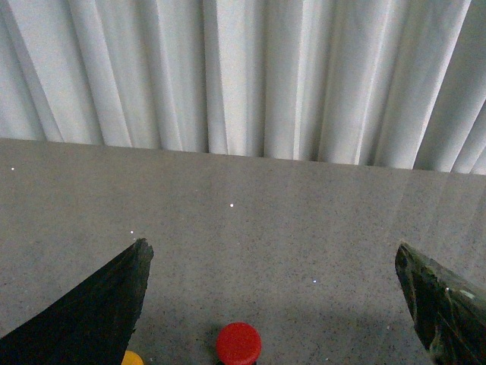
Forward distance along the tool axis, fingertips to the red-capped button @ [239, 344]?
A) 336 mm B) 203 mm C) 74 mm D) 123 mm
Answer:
C
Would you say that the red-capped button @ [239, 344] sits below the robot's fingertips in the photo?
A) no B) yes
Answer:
B
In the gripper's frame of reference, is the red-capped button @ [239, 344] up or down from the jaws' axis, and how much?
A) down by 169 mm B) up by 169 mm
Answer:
A
